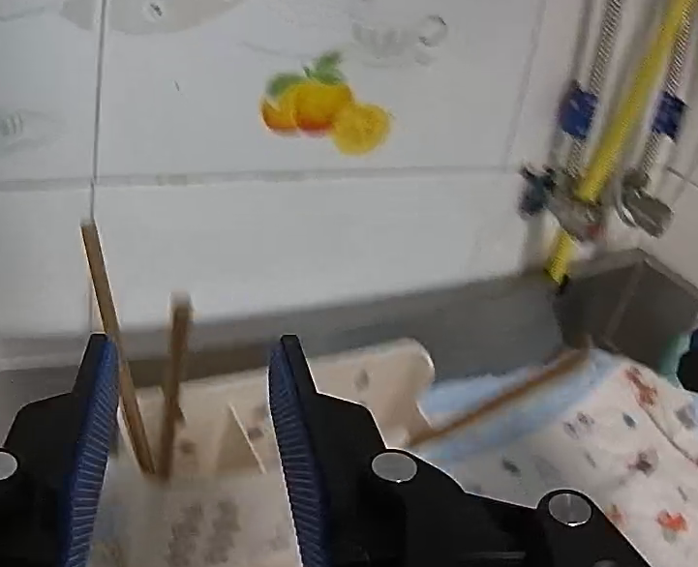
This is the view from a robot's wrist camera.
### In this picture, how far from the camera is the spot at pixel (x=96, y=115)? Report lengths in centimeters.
29.5 cm

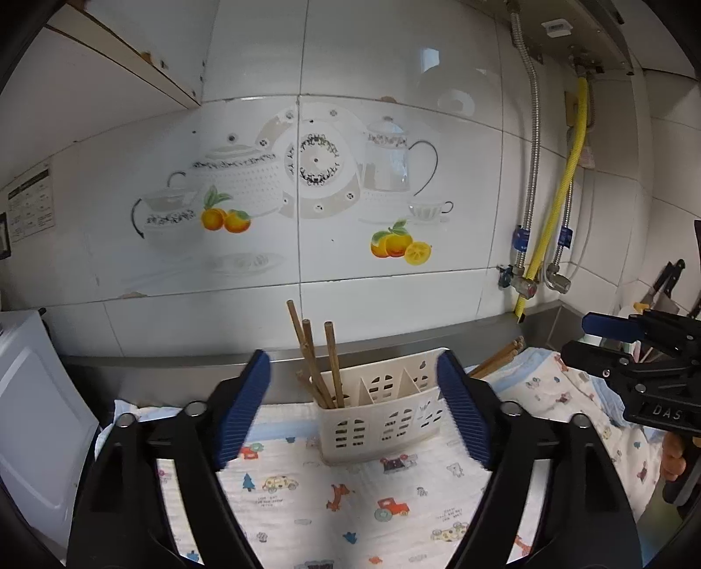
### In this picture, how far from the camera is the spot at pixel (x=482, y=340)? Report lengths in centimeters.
49.3 cm

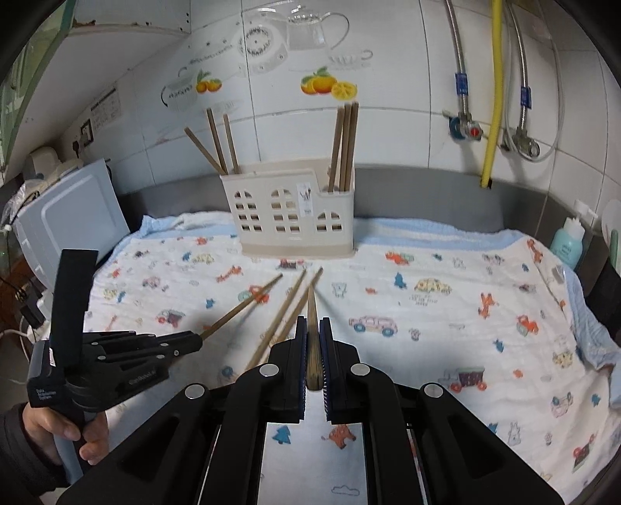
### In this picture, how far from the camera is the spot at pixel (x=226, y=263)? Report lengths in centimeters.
38.9 cm

